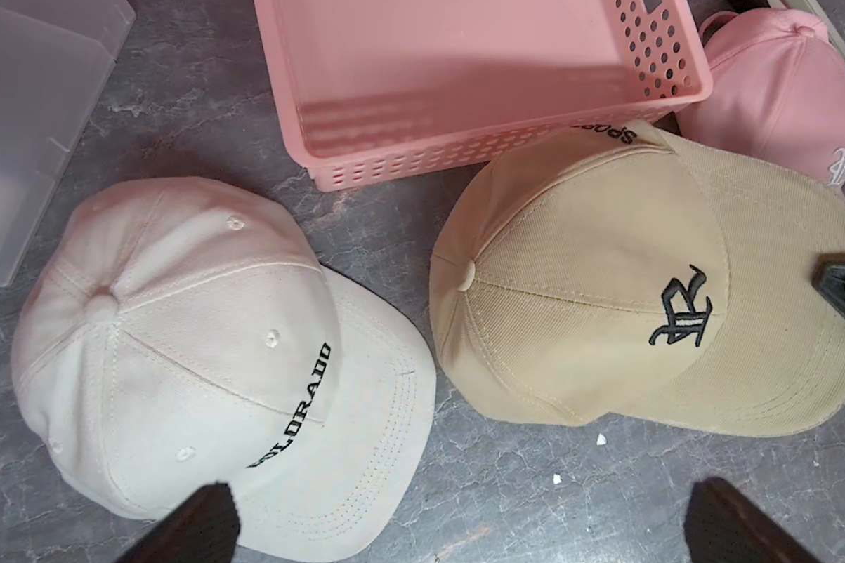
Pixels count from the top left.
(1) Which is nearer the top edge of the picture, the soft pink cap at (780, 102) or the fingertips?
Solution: the soft pink cap at (780, 102)
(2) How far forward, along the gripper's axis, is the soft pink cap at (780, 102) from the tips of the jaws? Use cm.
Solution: ~33.4 cm
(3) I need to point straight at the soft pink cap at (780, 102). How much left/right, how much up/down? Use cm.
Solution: 26.3 cm right and 0.3 cm up
